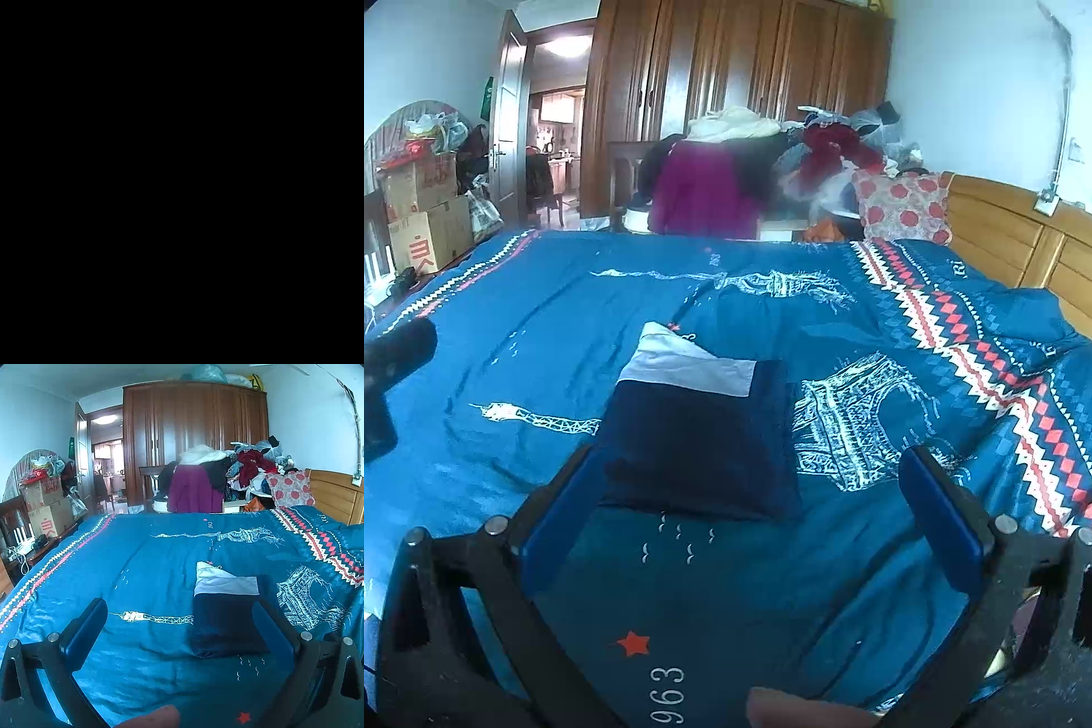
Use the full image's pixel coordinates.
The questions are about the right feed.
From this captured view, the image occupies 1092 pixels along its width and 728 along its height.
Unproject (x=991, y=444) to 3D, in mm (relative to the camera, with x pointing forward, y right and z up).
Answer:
(392, 390, -123)

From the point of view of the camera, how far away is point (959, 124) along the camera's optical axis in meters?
1.07

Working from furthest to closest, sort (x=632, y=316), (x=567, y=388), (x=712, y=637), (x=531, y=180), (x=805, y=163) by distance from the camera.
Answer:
(x=531, y=180) → (x=805, y=163) → (x=632, y=316) → (x=567, y=388) → (x=712, y=637)

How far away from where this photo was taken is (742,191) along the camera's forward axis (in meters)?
1.54

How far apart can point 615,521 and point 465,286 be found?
0.89m

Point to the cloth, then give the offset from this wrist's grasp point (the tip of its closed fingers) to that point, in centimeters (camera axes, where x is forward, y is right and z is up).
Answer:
[698, 443], offset (32.3, -4.9, -7.2)

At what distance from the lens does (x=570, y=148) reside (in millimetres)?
4976

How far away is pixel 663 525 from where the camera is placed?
0.36m

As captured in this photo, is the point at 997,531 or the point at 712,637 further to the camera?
the point at 712,637

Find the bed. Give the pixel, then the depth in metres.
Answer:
(866, 560), 0.325 metres

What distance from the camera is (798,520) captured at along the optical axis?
378mm

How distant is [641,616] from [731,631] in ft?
0.29

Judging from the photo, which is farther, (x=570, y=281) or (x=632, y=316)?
(x=570, y=281)

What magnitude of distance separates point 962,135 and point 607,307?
1.70 metres

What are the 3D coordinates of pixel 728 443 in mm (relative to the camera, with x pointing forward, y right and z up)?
(458, 1, -106)

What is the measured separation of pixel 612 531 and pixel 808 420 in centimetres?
33.9

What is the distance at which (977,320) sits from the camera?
2.146ft

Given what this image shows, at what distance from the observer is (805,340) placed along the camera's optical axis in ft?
2.34

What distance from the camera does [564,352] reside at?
61.8 cm
